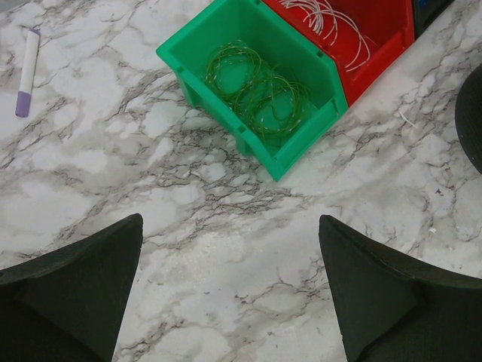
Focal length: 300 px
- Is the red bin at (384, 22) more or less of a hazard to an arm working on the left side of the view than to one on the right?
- less
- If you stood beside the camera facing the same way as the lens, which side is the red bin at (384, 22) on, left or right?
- right
